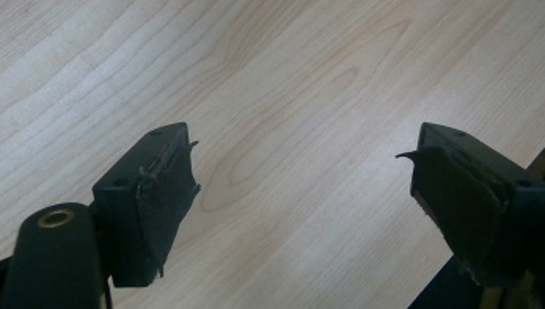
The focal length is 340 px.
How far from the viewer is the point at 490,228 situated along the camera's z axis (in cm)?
7.2

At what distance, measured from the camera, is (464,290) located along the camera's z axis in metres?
0.29

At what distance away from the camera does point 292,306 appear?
19.8cm

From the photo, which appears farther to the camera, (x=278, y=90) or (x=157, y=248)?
(x=278, y=90)

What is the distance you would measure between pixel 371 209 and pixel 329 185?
3.0cm

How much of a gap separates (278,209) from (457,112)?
0.437 feet

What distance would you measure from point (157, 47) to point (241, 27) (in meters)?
0.05

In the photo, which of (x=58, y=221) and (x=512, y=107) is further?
(x=512, y=107)

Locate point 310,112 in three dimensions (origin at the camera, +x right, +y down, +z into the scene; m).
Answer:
(0.023, -0.026, 0.207)

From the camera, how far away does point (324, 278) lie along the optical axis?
20.2 cm

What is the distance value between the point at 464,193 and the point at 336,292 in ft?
0.46

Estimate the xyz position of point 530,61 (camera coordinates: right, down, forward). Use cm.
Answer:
(17.7, -6.4, 22.8)

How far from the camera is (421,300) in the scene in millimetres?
299

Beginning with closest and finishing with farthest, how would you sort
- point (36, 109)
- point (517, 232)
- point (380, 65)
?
point (517, 232)
point (36, 109)
point (380, 65)

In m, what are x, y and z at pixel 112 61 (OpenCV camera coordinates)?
(-0.091, -0.053, 0.193)

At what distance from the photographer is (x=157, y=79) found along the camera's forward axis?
0.20 meters

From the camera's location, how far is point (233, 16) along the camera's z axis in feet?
0.67

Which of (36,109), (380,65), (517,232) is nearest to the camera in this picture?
(517,232)

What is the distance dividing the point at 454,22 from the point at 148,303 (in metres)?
0.26

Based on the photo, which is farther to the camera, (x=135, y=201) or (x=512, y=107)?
(x=512, y=107)

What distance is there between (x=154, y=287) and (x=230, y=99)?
0.11 m

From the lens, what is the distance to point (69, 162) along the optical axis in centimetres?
18.7

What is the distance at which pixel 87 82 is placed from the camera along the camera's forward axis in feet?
0.63
